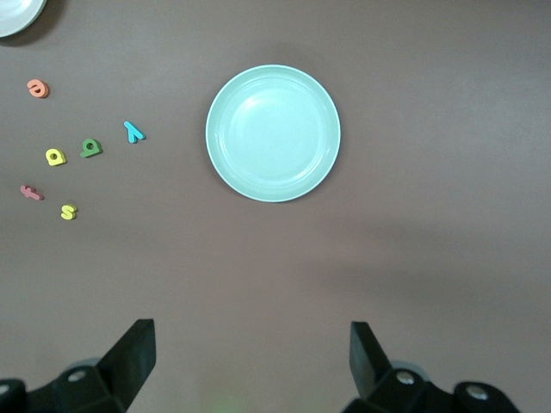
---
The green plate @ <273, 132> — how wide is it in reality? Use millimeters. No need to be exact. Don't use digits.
one hundred ninety-nine millimetres

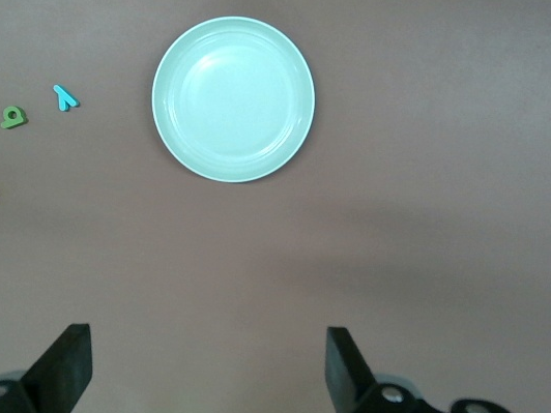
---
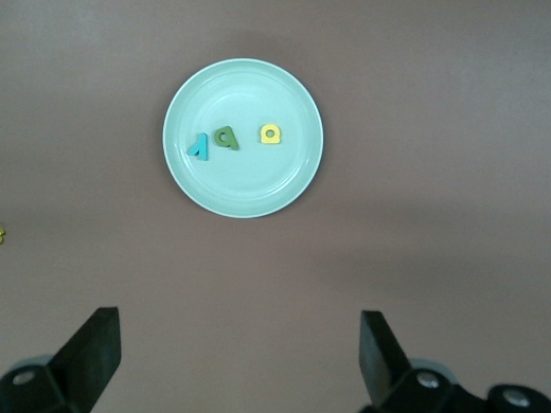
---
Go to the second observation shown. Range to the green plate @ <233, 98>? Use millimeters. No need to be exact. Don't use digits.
five hundred seven millimetres

